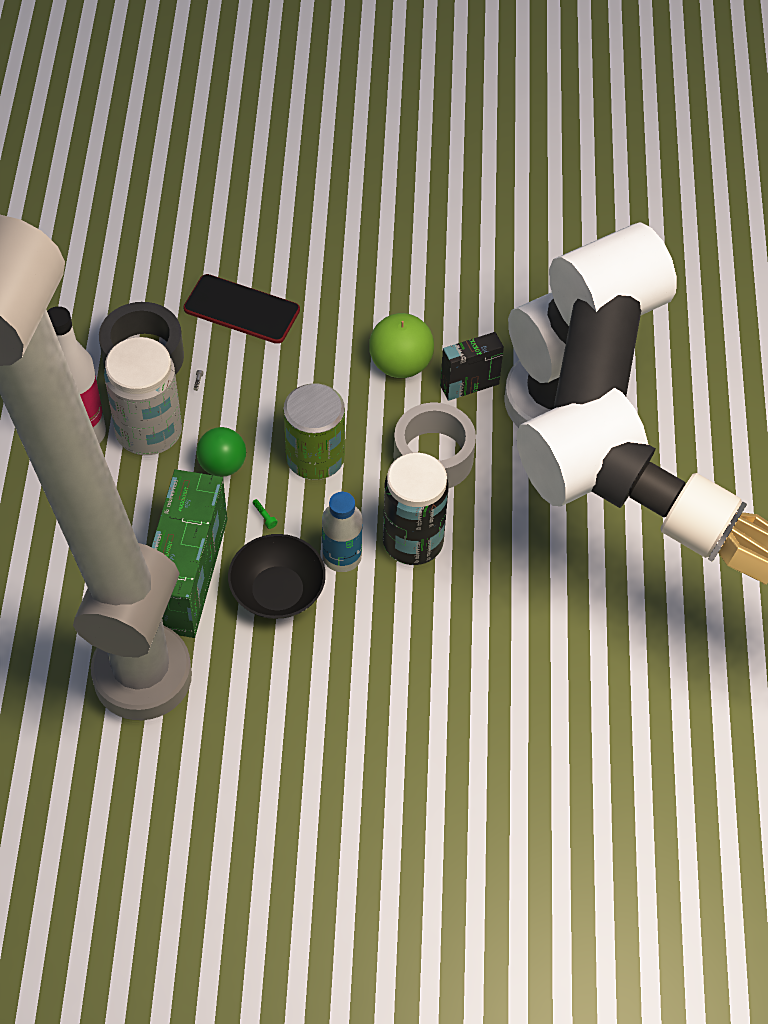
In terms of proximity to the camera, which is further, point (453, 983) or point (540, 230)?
point (540, 230)

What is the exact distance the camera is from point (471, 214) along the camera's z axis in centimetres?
245.9

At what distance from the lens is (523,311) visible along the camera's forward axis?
6.948 ft

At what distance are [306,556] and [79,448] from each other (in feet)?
1.74

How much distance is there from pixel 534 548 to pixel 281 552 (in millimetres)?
310

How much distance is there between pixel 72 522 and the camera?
173.0 cm

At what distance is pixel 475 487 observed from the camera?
2.21m

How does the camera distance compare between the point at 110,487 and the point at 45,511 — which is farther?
the point at 45,511

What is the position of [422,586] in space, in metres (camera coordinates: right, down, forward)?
(0.046, 0.090, 2.135)

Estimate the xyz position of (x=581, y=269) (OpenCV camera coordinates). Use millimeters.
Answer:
(217, -266, 1941)

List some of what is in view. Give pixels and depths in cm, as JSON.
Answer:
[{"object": "ball", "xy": [221, 451], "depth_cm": 216.7}, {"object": "can", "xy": [314, 431], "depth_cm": 212.4}]

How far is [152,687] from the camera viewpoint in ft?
6.61

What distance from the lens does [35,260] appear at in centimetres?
148.2

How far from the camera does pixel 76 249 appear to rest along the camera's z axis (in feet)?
7.91

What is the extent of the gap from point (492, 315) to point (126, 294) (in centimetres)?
49.1

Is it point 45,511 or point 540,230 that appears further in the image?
point 540,230

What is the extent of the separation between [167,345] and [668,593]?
0.71 metres

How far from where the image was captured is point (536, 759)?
79.31 inches
